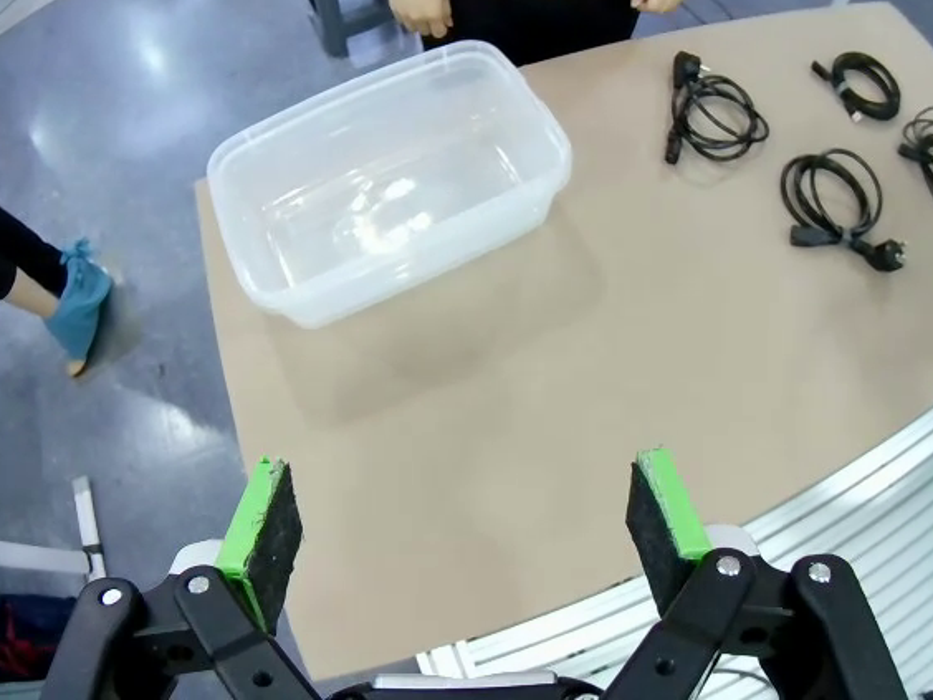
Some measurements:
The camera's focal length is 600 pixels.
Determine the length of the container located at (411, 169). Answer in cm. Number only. 33.3
